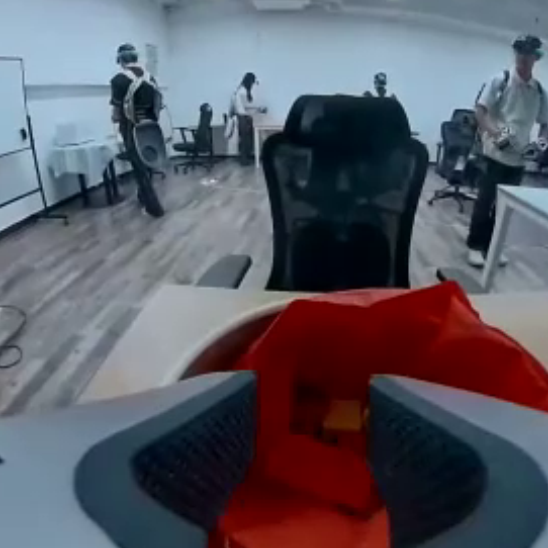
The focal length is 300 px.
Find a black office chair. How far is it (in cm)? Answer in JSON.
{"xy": [342, 199], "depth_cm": 90.9}
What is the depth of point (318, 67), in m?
4.843
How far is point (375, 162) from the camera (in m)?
0.882
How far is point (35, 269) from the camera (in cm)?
188.6
